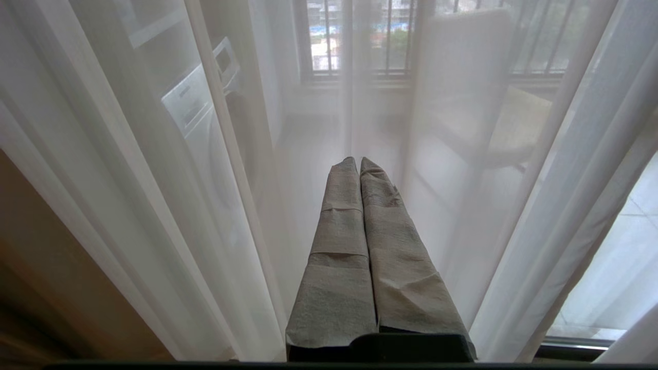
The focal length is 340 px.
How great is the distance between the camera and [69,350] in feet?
2.972

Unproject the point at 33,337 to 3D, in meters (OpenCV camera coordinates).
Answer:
(-0.712, 0.346, 0.807)

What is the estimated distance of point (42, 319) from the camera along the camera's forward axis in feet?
2.704

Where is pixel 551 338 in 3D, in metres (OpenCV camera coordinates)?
(0.781, 0.510, 1.182)

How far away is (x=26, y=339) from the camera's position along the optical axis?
2.589 feet

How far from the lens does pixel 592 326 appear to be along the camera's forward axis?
121.0 centimetres

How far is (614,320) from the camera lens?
3.843 ft

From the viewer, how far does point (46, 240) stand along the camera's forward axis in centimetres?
58.1

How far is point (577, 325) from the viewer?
123.8 cm

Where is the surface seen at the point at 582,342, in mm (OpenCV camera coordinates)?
(872, 515, 1161)

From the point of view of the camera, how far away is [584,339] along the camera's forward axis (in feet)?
3.825

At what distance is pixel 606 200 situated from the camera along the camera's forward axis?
45.5 cm
